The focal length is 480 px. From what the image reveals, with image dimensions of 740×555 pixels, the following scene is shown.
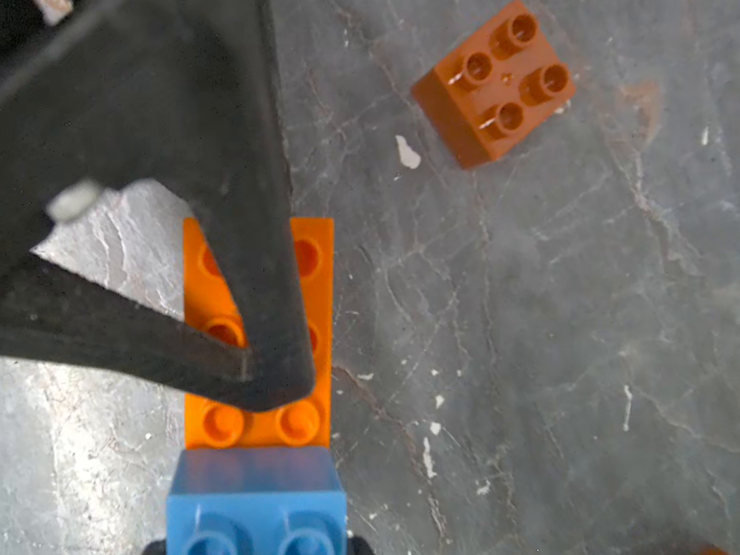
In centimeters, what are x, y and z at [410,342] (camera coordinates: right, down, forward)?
(1.2, 2.1, 17.3)

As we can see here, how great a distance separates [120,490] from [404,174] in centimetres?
13.8

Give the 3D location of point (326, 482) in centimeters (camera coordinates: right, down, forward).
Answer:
(-0.8, 3.5, 8.7)

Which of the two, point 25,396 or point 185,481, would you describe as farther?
point 25,396

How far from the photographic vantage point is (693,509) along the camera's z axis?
0.209 m

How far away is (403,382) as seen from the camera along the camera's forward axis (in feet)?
0.567

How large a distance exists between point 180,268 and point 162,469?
0.064m

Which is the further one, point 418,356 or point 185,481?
point 418,356

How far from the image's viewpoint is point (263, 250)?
61 millimetres

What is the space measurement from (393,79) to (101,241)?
107 millimetres

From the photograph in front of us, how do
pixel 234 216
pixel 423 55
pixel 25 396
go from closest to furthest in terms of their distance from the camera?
pixel 234 216 < pixel 25 396 < pixel 423 55

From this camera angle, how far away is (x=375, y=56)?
6.44 inches

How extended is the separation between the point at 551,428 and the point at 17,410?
0.184 meters

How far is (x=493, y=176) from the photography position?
17.8 cm

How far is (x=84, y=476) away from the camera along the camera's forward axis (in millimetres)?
142

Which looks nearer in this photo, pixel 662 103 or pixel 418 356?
pixel 418 356

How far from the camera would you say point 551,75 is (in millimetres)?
159

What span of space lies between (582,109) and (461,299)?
2.82 inches

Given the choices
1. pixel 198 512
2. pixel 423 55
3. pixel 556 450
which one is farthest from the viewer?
pixel 556 450

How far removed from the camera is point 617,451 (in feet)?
0.651

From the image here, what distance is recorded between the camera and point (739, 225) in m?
0.206

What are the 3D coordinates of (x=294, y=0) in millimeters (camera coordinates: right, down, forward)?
(-25, -82, 154)
